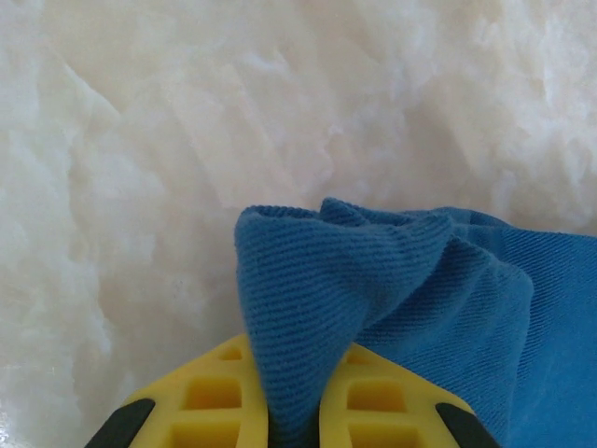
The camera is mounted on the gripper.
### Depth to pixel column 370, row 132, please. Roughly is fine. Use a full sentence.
In camera coordinates, pixel column 370, row 132 has a depth of 16 centimeters.

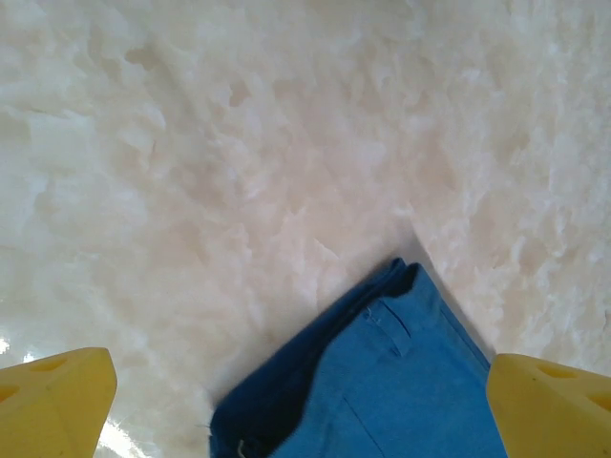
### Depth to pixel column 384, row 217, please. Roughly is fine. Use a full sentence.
In camera coordinates, pixel column 384, row 217 has a depth of 26 centimeters.

